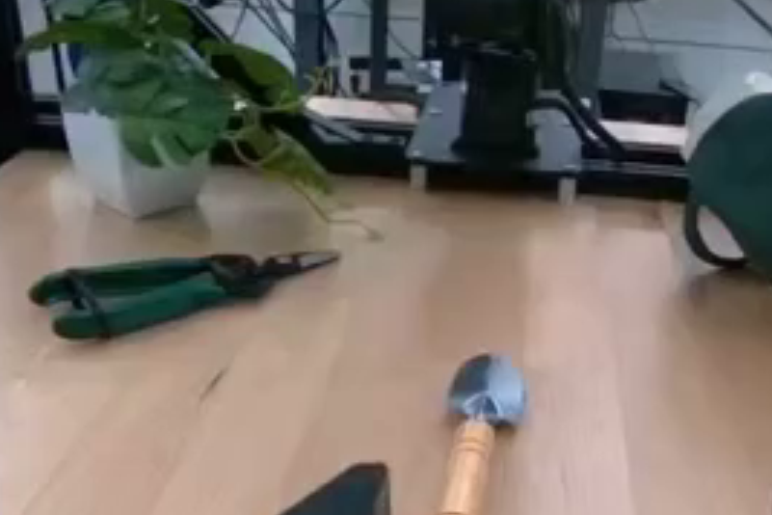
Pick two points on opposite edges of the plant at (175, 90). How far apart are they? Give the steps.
Real size ≈ 18.1 cm
Edges: (50, 12), (327, 186)
Size in pixels = √((327 - 50)² + (186 - 12)²) = 327 px
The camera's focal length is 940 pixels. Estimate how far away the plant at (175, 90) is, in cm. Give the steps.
Depth = focal length × real size / size in pixels = 940 × 18.1 / 327 = 52.0 cm
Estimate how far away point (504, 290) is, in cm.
53.8
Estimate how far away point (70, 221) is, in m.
0.577
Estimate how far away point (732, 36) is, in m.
4.522
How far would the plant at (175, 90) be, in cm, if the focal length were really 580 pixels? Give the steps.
Depth = focal length × real size / size in pixels = 580 × 18.1 / 327 = 32.1 cm
